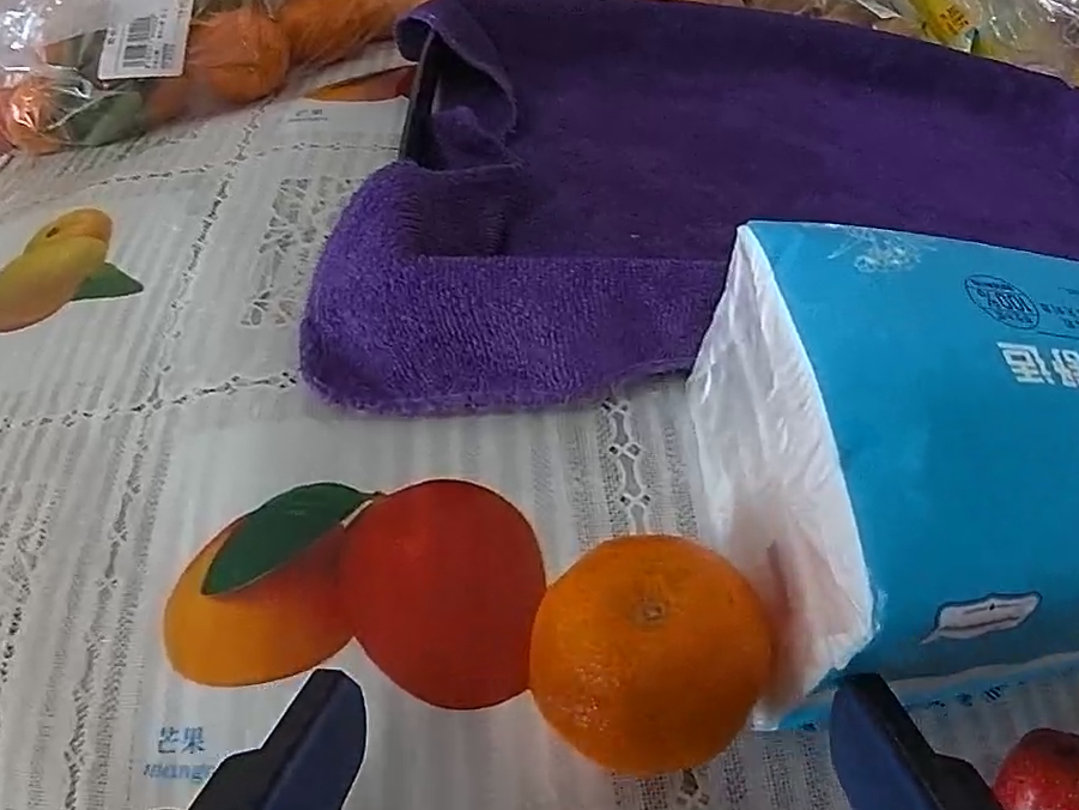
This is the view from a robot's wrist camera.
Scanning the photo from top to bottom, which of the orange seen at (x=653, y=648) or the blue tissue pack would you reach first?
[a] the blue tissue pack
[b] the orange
a
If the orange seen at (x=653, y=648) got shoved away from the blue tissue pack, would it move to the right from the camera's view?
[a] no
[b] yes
a
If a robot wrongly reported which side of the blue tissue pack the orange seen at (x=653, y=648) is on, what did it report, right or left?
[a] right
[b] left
a
